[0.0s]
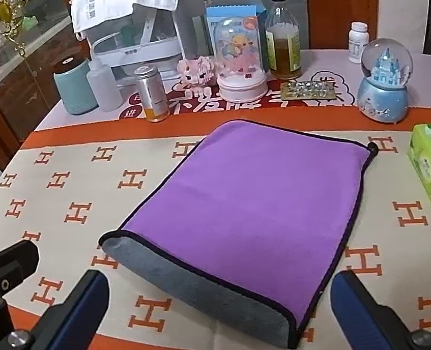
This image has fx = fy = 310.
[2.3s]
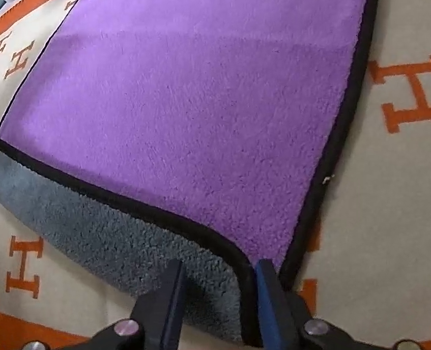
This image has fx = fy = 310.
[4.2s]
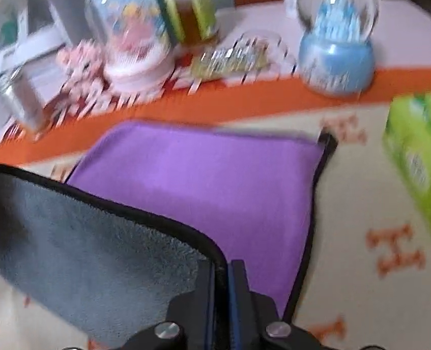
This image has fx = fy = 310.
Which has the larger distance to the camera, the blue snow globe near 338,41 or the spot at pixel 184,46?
spot at pixel 184,46
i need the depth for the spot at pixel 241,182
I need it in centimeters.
30.2
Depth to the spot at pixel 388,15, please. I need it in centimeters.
50.5
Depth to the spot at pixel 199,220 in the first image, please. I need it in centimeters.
43.3
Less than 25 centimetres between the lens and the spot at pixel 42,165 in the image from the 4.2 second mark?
No.
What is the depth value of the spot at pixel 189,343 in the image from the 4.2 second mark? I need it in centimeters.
7.5
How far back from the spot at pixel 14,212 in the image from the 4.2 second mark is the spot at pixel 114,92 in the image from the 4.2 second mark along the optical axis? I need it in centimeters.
24.5
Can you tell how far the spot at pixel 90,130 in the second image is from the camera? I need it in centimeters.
19.3
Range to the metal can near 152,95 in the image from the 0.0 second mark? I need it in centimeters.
59.9
